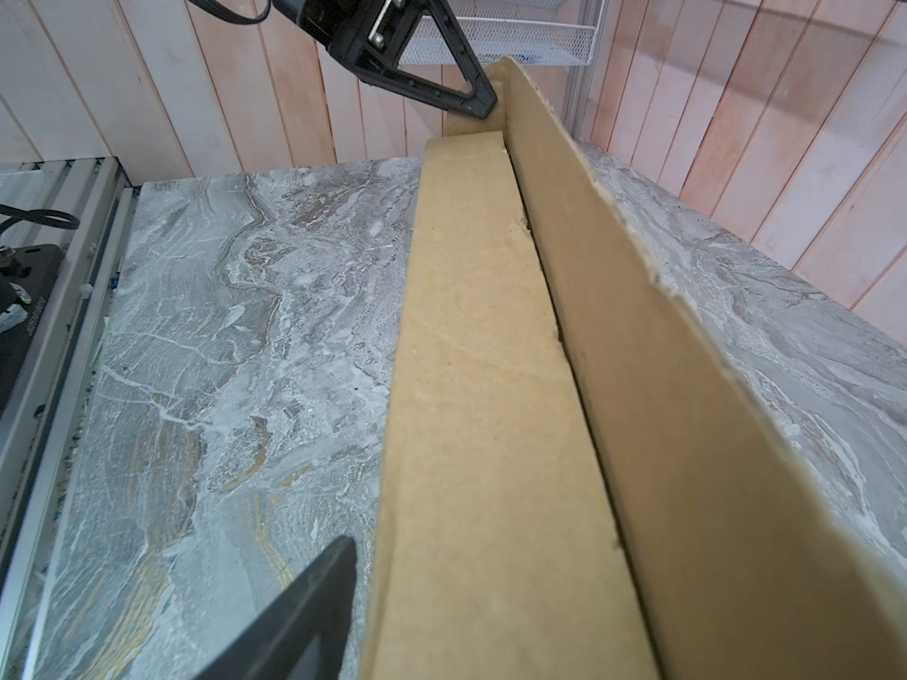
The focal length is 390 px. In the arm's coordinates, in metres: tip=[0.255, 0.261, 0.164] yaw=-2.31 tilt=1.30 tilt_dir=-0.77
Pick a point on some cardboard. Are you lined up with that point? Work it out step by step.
Cardboard: at (480, 410)
Going straight down, the gripper lands at: (473, 678)
Offset right in the image ≈ -0.009 m
Offset up in the image ≈ 0.026 m
Image right, in the arm's axes = (cos(yaw), sin(yaw)) = (cos(-2.31), sin(-2.31)) = (-0.674, -0.739)
Image up, in the arm's axes = (-sin(yaw), cos(yaw)) = (0.739, -0.674)
Move = offset right × image right + offset up × image up = -0.009 × (-0.674, -0.739) + 0.026 × (0.739, -0.674) = (0.025, -0.011) m
Goal = tip + move = (0.255, 0.261) + (0.025, -0.011) = (0.280, 0.250) m
Distance to move = √(0.025² + (-0.011)²) = 0.027 m
Lined up (within 0.02 m)? 0.027 ≥ 0.02, so no
